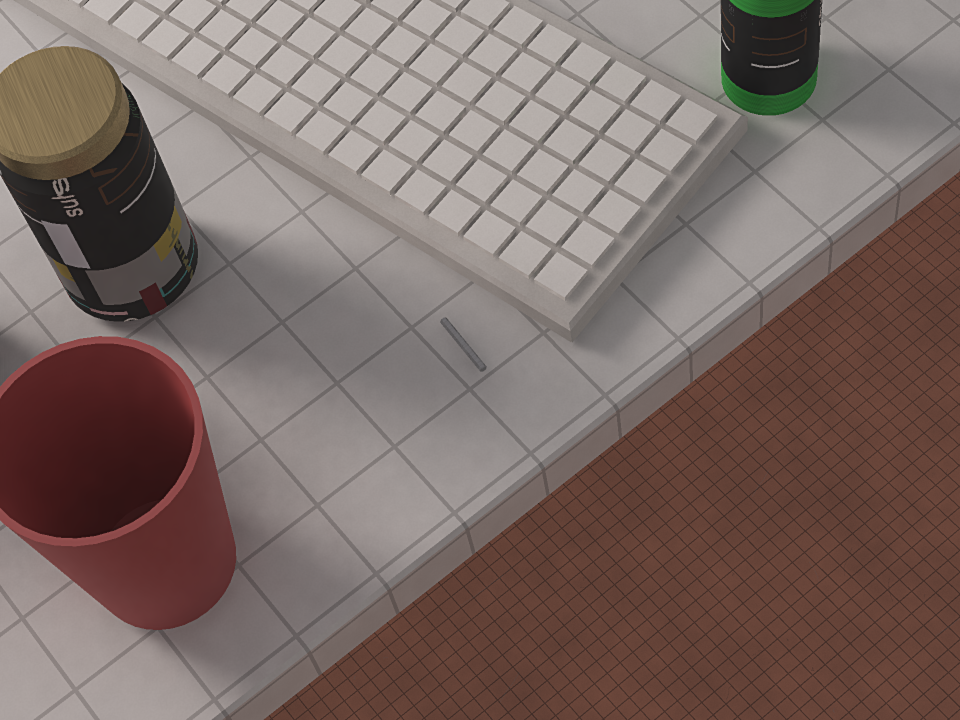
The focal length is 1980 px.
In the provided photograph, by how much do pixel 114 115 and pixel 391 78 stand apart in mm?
166

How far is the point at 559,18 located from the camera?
0.897 meters

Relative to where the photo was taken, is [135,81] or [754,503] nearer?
[135,81]

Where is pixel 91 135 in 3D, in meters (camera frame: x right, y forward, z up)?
(-0.148, 0.755, 0.086)

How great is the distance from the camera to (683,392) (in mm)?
1748

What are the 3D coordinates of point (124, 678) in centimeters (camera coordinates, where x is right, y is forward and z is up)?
(-14.0, 78.0, -12.6)

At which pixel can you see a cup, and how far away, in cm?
[108,470], 78.5 cm

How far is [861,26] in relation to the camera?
2.932 ft

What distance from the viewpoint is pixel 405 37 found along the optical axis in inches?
35.34

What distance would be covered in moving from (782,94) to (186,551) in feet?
1.089

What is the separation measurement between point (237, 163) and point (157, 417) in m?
0.176

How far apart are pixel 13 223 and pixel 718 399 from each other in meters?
0.952

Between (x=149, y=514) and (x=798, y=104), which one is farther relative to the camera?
(x=798, y=104)

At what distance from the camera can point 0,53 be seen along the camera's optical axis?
0.941 m

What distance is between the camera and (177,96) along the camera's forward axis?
0.909m

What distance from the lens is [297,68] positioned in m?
0.896

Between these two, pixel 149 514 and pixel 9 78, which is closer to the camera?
pixel 149 514

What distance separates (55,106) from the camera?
76.3 cm
